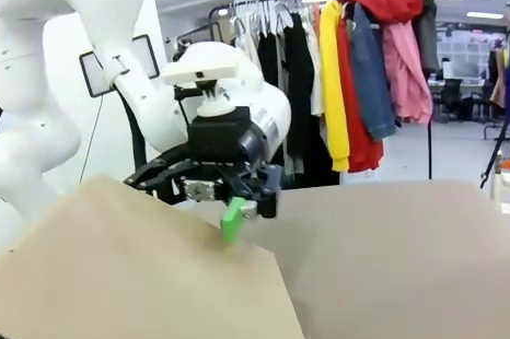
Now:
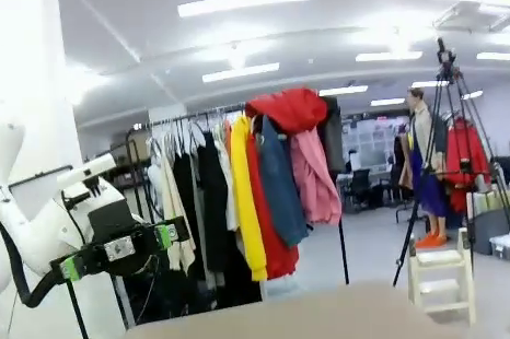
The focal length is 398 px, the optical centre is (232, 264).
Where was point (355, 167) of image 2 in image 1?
[447, 76]
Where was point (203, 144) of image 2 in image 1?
[290, 26]
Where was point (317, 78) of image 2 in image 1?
out of view
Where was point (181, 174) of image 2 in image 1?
[265, 54]
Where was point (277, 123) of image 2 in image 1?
[370, 11]
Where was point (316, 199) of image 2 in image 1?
[407, 95]
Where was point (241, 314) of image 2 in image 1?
[316, 195]
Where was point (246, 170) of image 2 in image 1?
[335, 54]
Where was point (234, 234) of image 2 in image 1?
[318, 120]
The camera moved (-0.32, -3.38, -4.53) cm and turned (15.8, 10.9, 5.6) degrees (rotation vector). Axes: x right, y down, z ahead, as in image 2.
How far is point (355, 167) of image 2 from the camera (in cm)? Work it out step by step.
Same point in image 1: (447, 76)
Lens distortion: too large to triangulate
Estimated depth ≈ 543.6 cm
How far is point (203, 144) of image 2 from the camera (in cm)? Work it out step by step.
Same point in image 1: (290, 26)
Lens distortion: too large to triangulate
Estimated depth ≈ 184.0 cm
